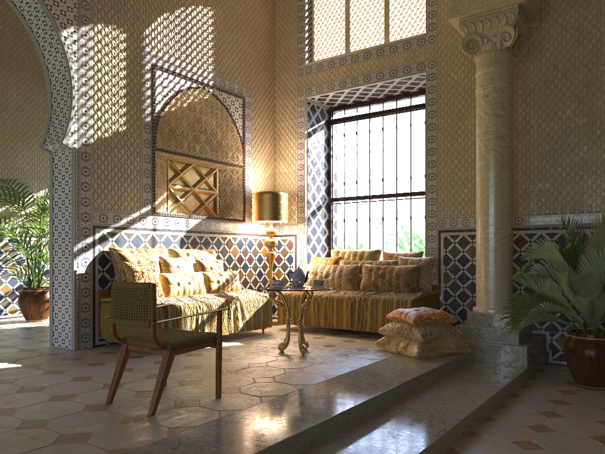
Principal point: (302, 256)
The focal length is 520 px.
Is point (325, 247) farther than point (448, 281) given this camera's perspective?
Yes

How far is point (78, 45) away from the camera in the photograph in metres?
8.09

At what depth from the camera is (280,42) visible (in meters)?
12.0

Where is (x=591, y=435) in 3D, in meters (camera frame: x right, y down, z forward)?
(2.93, 1.82, 5.31)

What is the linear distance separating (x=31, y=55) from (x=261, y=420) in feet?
38.9

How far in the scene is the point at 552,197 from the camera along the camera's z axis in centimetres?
875

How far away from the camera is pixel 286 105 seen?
11.9m

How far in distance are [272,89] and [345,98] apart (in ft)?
5.66

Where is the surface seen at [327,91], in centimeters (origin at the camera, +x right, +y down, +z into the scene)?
(54, -356, 1130)

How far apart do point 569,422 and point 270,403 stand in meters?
3.31

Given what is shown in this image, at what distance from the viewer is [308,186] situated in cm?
1174

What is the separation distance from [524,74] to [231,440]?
799 centimetres

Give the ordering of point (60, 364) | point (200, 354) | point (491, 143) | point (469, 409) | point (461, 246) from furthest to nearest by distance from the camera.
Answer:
point (461, 246) → point (491, 143) → point (200, 354) → point (60, 364) → point (469, 409)

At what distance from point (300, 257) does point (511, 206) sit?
4.79 meters

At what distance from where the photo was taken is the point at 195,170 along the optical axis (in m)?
10.5

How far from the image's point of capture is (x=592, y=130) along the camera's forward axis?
8.41 meters

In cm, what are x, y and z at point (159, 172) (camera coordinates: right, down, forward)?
(-260, -152, 949)

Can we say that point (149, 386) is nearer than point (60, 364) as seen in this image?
Yes

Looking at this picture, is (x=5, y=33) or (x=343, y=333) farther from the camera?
(x=5, y=33)

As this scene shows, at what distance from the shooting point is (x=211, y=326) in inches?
337

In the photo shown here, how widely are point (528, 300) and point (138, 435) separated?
17.3ft

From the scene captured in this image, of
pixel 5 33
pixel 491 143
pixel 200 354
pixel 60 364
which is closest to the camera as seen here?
pixel 60 364

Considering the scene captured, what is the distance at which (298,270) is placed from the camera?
307 inches
